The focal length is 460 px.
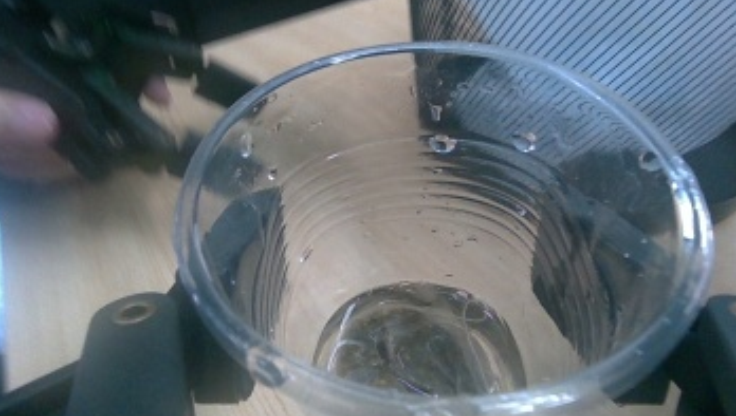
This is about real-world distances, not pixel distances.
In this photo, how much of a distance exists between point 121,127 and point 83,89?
0.022 m

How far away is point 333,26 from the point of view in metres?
0.432

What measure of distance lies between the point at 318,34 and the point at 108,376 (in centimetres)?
40.6

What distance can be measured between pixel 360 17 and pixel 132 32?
0.258m

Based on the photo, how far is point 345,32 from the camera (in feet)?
1.374

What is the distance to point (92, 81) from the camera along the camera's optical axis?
20.1cm

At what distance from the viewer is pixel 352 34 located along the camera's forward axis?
415mm

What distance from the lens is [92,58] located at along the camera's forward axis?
21.5 centimetres

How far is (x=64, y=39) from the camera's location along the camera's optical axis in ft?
0.661

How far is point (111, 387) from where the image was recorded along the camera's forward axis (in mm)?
57

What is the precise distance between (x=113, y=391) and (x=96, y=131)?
0.569 ft

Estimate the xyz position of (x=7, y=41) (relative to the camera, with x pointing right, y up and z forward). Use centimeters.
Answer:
(-14.6, 6.8, 18.4)

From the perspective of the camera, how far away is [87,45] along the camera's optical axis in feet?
0.691

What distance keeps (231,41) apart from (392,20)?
0.153 metres

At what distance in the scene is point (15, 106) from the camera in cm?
19.2

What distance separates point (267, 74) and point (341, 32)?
97 mm

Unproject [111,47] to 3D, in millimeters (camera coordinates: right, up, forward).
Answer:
(-126, 79, 223)

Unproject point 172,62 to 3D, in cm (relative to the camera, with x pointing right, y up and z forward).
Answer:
(-10.5, 7.9, 24.6)
